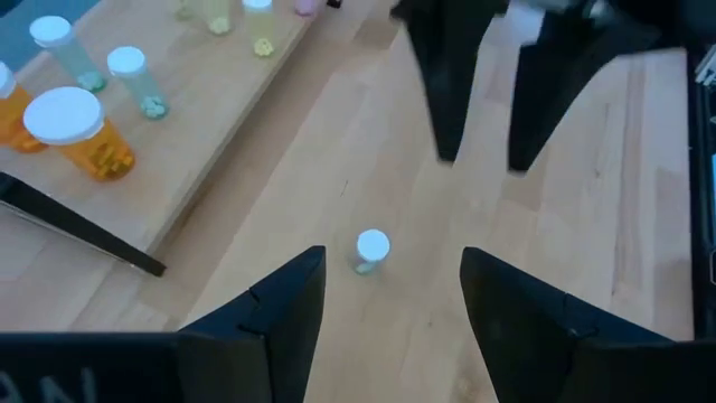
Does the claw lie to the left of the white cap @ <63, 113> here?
no
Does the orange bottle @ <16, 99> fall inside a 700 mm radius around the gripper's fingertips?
yes
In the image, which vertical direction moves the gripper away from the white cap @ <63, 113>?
down
